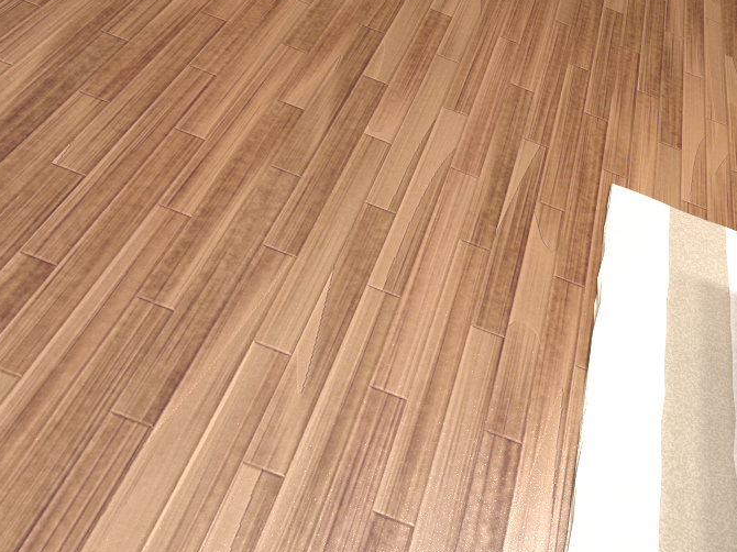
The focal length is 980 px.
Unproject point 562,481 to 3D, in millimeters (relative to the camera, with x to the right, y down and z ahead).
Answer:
(397, 419, 1988)

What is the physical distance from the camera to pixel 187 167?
2.39 m

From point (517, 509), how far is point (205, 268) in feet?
2.75

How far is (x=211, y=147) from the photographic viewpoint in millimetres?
2467

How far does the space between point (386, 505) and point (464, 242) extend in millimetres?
828

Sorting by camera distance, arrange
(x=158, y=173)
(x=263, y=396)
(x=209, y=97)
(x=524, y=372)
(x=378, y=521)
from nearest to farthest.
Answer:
(x=378, y=521), (x=263, y=396), (x=524, y=372), (x=158, y=173), (x=209, y=97)

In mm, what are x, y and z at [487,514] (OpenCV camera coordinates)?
(230, 458, 1885)

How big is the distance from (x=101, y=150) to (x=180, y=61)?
0.47 m

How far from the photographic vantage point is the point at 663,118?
3210 millimetres

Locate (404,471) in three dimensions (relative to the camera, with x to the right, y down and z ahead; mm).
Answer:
(70, 378, 1908)

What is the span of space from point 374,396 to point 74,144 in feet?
3.13

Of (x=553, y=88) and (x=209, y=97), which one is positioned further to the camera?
(x=553, y=88)

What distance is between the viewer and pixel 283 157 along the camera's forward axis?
2513 mm

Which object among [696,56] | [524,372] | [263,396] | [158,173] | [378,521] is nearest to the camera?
[378,521]

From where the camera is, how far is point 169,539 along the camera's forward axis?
1.69 m

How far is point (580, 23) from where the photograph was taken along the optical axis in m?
3.56

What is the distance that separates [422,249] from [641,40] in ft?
5.64

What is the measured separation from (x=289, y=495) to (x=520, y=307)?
0.80m

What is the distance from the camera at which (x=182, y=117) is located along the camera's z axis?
8.29ft

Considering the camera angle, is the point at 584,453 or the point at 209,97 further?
the point at 209,97

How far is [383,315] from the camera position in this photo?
7.21ft

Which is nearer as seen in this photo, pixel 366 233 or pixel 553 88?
pixel 366 233

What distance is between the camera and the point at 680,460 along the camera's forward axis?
82.8 inches
